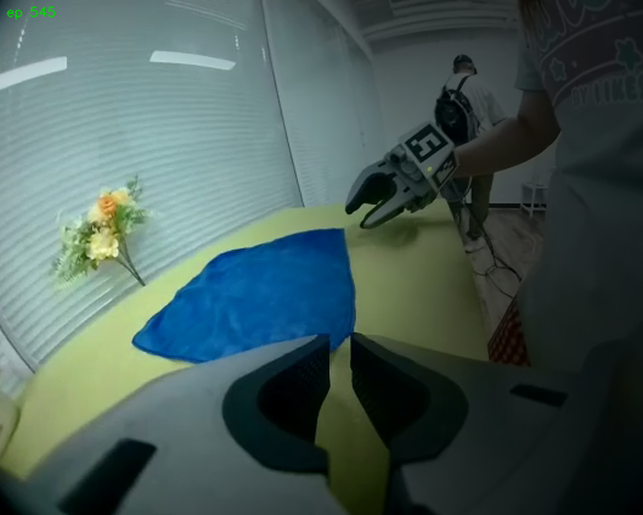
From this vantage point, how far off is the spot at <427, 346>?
That's 0.123 m.

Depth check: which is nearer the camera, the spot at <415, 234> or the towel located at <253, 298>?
The towel located at <253, 298> is nearer the lens.

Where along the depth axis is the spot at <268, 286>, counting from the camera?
Its depth is about 0.240 m.

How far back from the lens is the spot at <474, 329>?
Looks like 0.118 m.

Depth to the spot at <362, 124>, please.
It's 1.471 m away.

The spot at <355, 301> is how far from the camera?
0.191 m, roughly.

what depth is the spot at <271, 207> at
That's 0.717 m.

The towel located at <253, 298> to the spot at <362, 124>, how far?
Roughly 1.874 m.

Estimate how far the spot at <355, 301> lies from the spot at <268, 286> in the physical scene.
Roughly 0.118 m.

